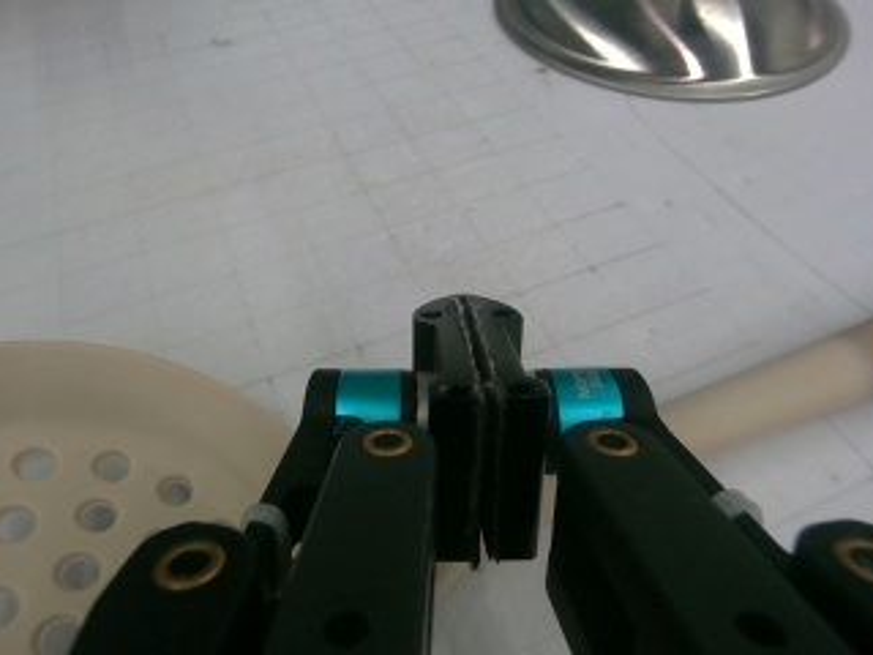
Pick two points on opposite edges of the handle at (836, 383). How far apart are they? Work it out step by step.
Physical size ~ 1.8 cm
Endpoints: (819, 341), (847, 408)
Size in the image = sqrt((847 - 819)**2 + (408 - 341)**2) = 73 px
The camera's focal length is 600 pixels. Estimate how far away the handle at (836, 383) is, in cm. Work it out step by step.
Distance = focal length * physical size / size in the image = 600 * 1.8 / 73 = 14.8 cm
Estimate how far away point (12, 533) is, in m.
0.127
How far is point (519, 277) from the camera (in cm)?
16.7
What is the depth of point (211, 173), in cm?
20.0
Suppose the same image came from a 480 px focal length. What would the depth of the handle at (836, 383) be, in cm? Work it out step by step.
Distance = focal length * physical size / size in the image = 480 * 1.8 / 73 = 11.8 cm
